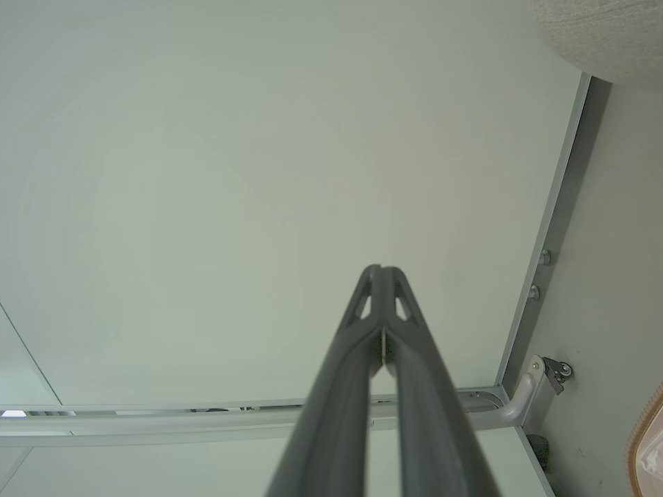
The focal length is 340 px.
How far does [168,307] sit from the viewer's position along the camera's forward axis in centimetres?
76.4

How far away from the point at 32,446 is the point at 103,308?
388 mm

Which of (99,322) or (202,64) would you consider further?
(99,322)

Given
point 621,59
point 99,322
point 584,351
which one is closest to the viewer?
point 621,59

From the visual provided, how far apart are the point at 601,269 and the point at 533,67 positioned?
0.392 meters

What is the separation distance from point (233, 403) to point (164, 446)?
0.559 feet

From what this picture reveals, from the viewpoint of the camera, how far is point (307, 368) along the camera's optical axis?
0.845 m

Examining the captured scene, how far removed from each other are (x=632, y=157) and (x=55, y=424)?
1.329 meters

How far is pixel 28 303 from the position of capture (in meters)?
0.755

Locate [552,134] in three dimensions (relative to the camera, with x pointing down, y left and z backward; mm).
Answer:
(-210, -407, -574)

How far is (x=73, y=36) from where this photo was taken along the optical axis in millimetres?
533

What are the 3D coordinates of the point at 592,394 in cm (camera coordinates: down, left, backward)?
(29.1, -51.7, -60.5)

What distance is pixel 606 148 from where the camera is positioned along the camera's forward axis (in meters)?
0.566

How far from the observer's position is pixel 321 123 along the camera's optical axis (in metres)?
0.587

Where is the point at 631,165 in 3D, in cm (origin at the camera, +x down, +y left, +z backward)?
(-14.3, -51.1, -51.1)

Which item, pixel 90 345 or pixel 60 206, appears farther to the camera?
pixel 90 345

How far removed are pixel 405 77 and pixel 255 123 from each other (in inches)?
10.38

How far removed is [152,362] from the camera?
2.769ft

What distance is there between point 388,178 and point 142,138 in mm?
428

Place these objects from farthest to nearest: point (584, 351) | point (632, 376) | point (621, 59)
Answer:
1. point (584, 351)
2. point (632, 376)
3. point (621, 59)

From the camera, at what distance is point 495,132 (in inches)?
22.78

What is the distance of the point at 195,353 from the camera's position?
2.720 ft

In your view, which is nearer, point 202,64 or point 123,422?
point 202,64
